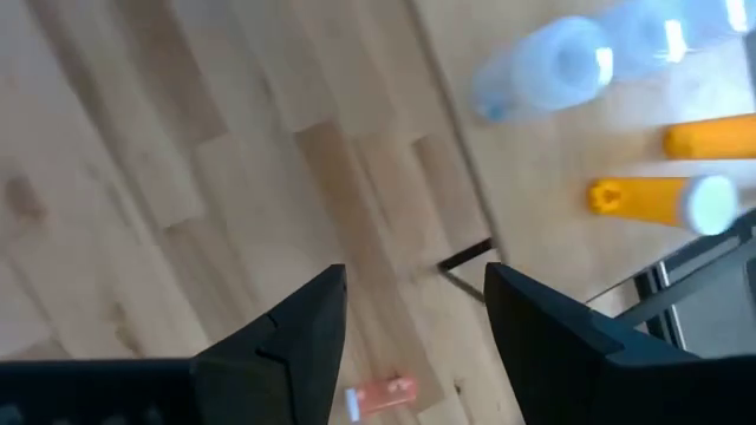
So is the white cap at column 710, row 206 left of the fingers, or right of them? -> right
Question for the scene: gripper goes 10 centimeters ahead in its facing direction — is the white cap at column 710, row 206 still beyond it? (Y/N) -> N
